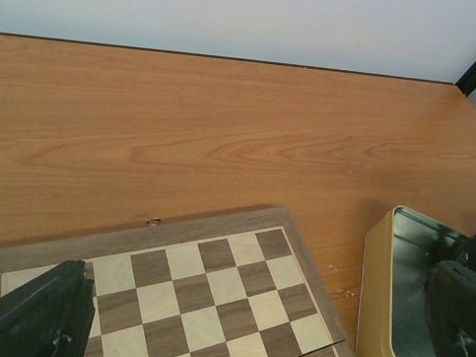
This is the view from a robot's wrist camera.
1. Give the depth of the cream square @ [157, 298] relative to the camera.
around 31.7 cm
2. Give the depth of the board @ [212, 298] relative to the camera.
around 33.2 cm
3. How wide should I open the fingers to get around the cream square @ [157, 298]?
around 3.0 cm
